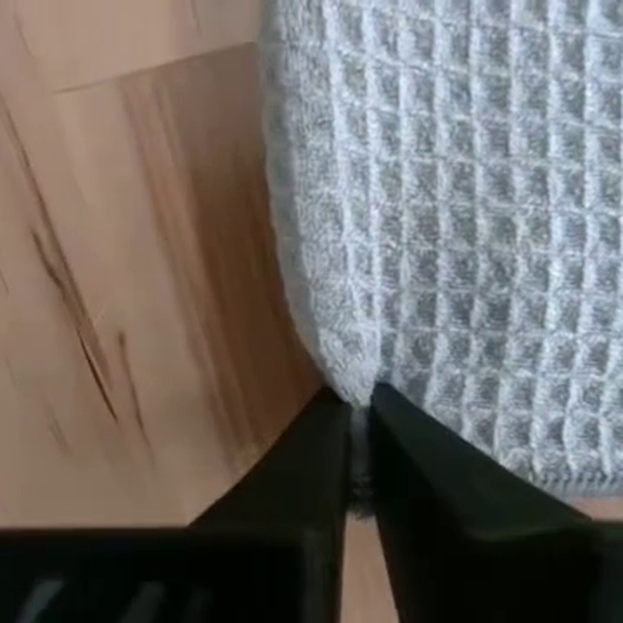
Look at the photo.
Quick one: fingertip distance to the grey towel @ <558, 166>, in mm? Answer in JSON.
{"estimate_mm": 58}
